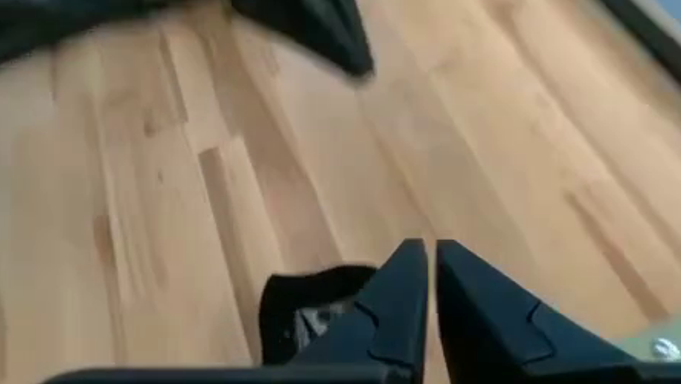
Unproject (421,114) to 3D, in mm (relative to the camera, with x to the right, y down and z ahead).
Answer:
(73, -70, 442)

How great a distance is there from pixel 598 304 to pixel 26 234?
1.580 feet

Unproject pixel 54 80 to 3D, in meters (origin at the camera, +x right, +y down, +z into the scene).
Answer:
(-0.308, -0.121, 0.563)

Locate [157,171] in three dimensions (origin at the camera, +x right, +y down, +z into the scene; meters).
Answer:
(-0.167, -0.019, 0.476)

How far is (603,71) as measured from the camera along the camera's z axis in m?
0.421

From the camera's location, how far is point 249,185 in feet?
1.465

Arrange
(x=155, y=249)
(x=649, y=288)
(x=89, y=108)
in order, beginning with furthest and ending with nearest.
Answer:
(x=89, y=108)
(x=155, y=249)
(x=649, y=288)

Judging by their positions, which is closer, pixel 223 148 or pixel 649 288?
pixel 649 288

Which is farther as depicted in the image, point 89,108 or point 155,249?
point 89,108

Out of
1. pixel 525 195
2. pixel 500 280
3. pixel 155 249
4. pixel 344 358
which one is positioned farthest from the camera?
pixel 155 249

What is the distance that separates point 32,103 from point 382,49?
0.374 m

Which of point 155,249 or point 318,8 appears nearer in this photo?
point 318,8

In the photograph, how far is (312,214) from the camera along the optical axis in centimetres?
42.0

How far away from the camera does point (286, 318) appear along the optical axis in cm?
38.2

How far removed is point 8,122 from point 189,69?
0.645ft

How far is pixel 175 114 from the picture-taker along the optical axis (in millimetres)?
504

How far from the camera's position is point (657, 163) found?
0.373 meters

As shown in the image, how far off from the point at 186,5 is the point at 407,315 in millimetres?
588

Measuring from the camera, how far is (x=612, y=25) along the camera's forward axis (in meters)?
0.440

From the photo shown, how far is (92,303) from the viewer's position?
1.396 feet

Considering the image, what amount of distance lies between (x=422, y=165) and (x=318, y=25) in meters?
0.192

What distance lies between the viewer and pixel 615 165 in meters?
0.380

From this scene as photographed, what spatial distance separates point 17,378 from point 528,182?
42.5cm
